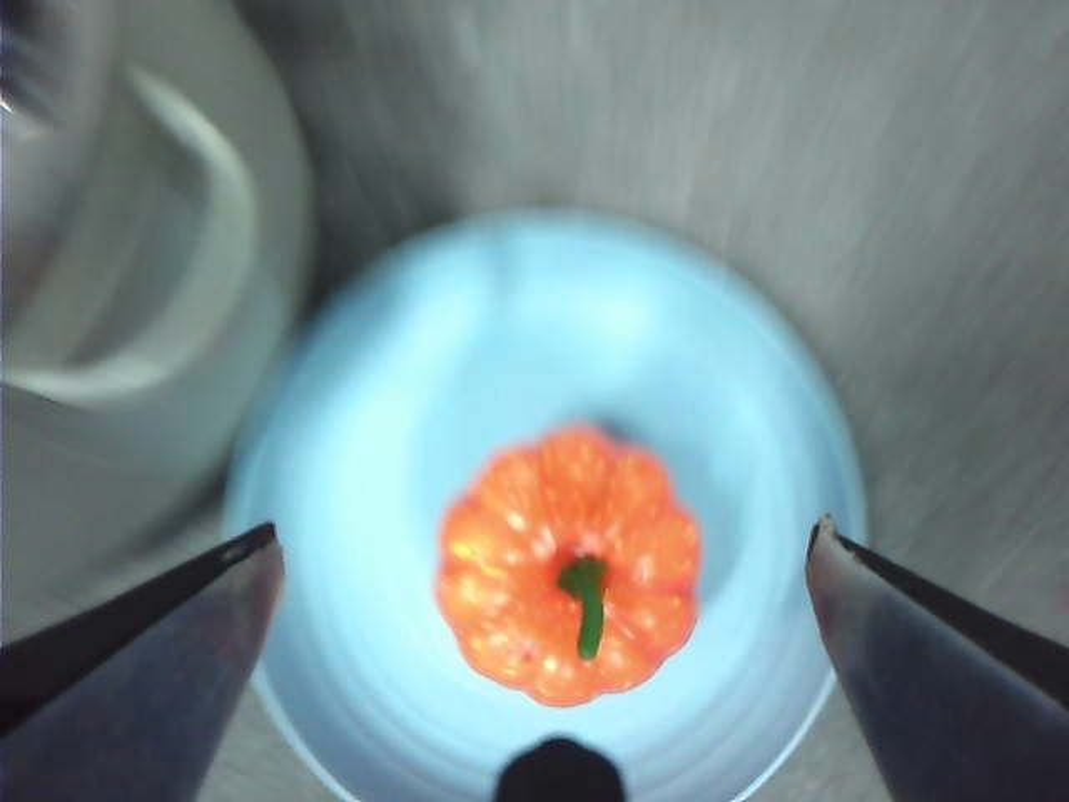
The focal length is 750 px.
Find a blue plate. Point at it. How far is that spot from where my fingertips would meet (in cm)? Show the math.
Where the fingertips would meet: pixel (547, 544), depth ≈ 13.4 cm
Blue plate: pixel (498, 329), depth ≈ 27.6 cm
Ahead = object depth − fingertip depth = 27.6 − 13.4 = 14.2 cm
Right of the fingertips ≈ -1.8 cm
Down from the fingertips ≈ -5.1 cm
Straight-line distance = √(ahead² + right² + down²) = √(14.2² + (-1.8)² + (-5.1)²) = 15.2 cm
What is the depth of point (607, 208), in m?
0.29
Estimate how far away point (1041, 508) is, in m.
0.25
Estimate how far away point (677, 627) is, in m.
0.21
